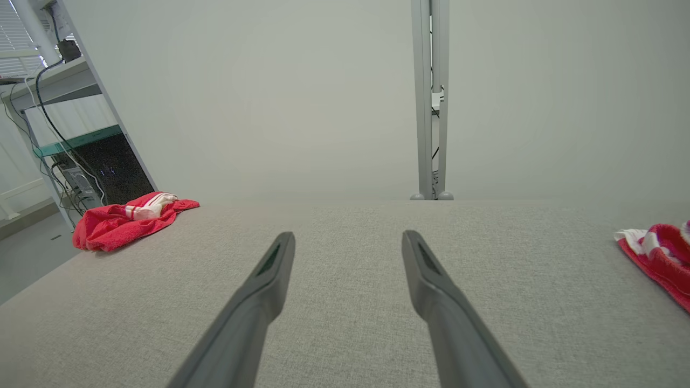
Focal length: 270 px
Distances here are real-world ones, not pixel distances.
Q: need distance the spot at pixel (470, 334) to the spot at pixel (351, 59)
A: 65.1 centimeters.
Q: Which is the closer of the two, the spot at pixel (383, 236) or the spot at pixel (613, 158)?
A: The spot at pixel (383, 236).
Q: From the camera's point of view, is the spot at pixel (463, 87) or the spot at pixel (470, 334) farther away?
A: The spot at pixel (463, 87).
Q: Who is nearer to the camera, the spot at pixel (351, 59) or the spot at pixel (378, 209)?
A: The spot at pixel (378, 209).
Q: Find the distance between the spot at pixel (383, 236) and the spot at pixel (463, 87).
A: 43.5 centimeters.
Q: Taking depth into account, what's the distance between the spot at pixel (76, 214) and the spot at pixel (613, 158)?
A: 238.2 centimeters.
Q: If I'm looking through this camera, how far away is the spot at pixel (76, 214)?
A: 153.1 centimeters.
